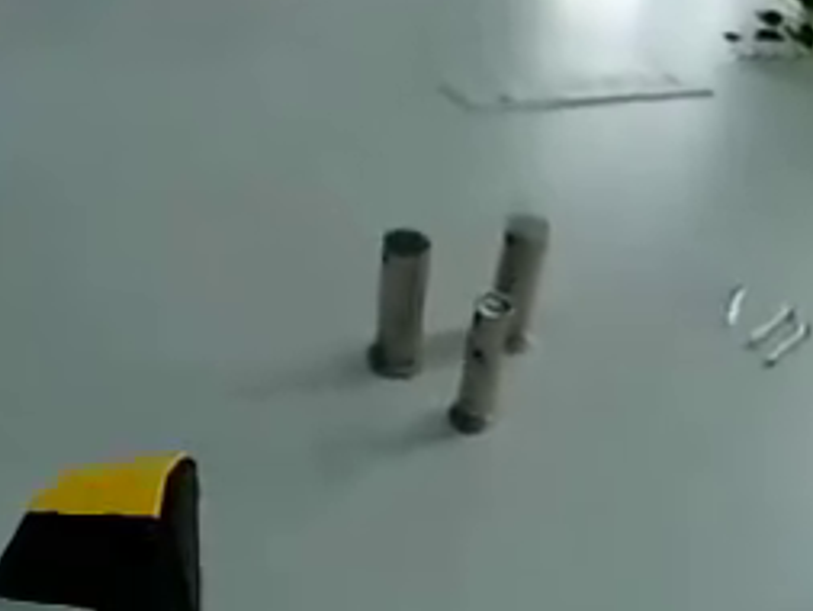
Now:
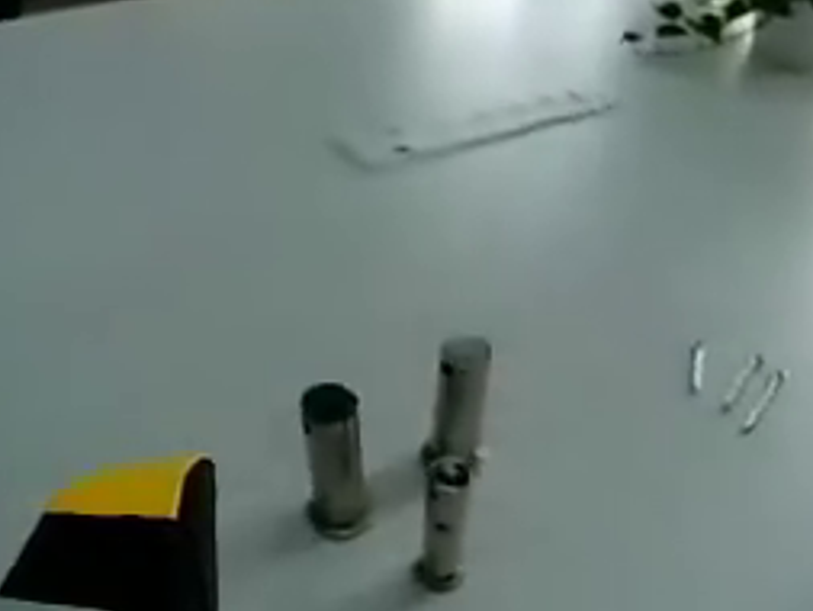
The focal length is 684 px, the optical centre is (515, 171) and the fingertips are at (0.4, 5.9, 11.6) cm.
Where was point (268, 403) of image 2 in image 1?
[345, 278]
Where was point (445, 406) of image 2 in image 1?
[506, 267]
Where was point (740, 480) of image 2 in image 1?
[755, 403]
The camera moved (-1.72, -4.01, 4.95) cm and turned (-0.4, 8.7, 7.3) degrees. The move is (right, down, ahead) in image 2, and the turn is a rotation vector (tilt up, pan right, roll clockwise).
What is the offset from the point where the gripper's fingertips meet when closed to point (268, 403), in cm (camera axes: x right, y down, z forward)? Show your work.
Same point in image 1: (345, 278)
Lens distortion: too large to triangulate
Depth ~ 27.7 cm
Right of the camera ~ -11.0 cm
Down from the camera ~ 10.3 cm
From the fingertips = (right, down, depth) - fingertips = (-11.0, 10.3, 27.7) - (0.4, 5.9, 11.6) = (-11.4, 4.4, 16.1) cm
Between the fingers? no
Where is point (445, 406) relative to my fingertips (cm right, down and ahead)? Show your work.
Same point in image 1: (506, 267)
Lens distortion: too large to triangulate
Depth ~ 24.3 cm
Right of the camera ~ -2.6 cm
Down from the camera ~ 8.8 cm
From the fingertips = (right, down, depth) - fingertips = (-2.6, 8.8, 24.3) - (0.4, 5.9, 11.6) = (-3.0, 2.9, 12.7) cm
Between the fingers? no
